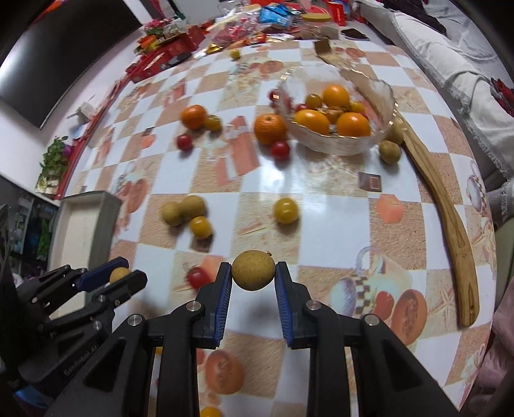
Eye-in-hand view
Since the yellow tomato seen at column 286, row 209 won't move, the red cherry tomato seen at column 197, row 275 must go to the right in the image to meet it.
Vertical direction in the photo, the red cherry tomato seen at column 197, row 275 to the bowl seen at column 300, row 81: up.
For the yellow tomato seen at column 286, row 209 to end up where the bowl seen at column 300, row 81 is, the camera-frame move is 3 cm to the right, 15 cm up and 3 cm forward.
